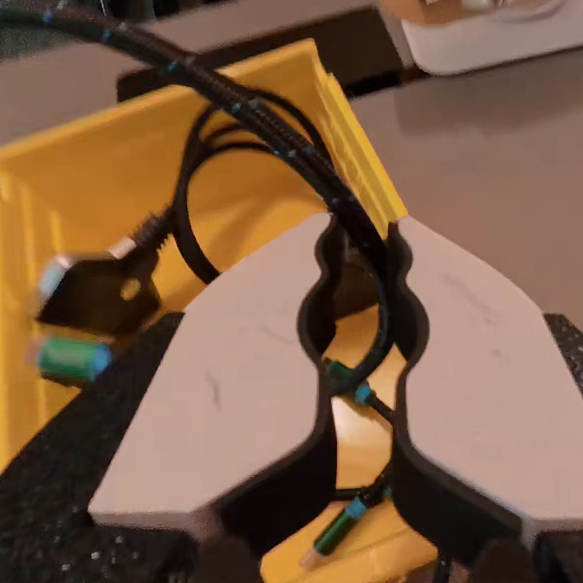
### distance from camera to point (0,511)?
7.0 centimetres

### How far back from the lens is point (91,310)?
33.2 centimetres

### Checking: how far is point (79,351) from my camera right now?
29.8 centimetres

### How far is point (51,337) from me, looking through this camera?
30.3 centimetres

